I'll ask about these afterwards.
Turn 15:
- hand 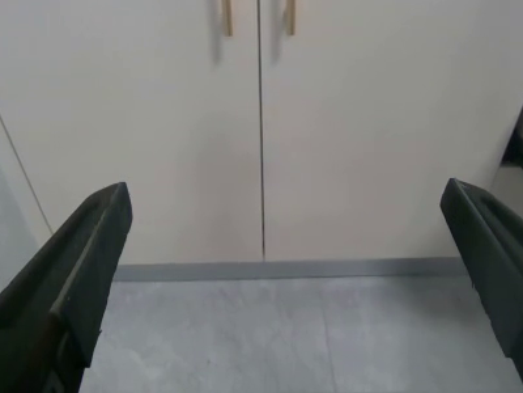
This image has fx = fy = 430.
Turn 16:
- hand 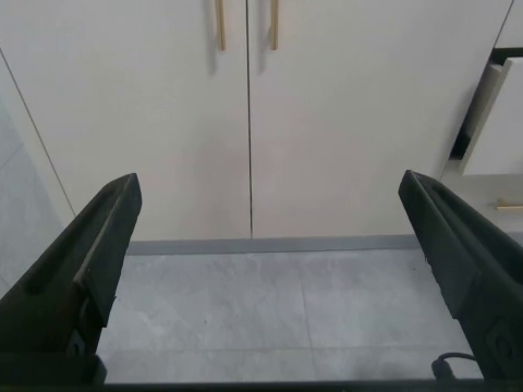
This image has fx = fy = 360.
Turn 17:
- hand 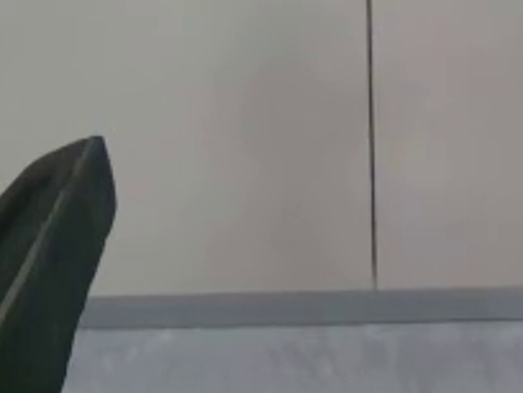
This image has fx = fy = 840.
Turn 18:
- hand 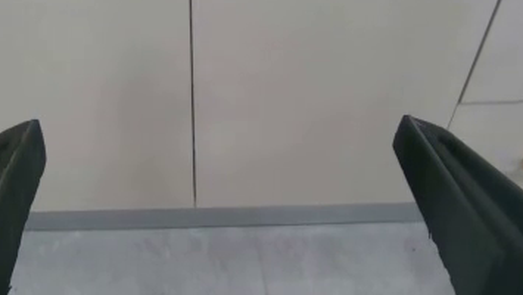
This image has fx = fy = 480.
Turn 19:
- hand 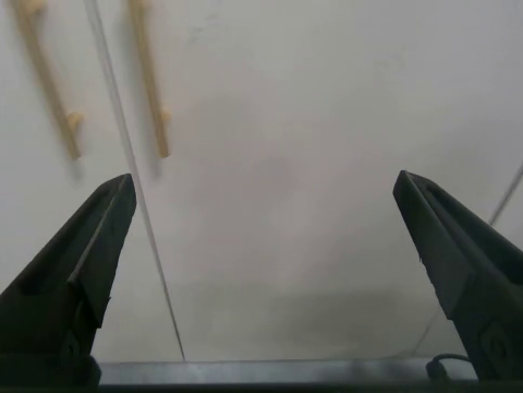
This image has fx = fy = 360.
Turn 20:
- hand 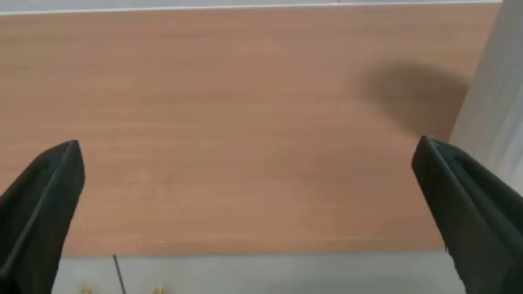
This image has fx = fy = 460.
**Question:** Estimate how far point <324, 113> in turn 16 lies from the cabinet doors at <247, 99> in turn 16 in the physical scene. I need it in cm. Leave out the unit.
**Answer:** 14.7

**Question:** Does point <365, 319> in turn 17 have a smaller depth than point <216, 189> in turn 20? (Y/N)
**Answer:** N

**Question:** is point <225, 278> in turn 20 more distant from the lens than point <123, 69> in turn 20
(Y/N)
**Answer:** N

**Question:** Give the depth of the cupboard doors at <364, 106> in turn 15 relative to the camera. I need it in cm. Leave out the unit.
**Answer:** 67.3

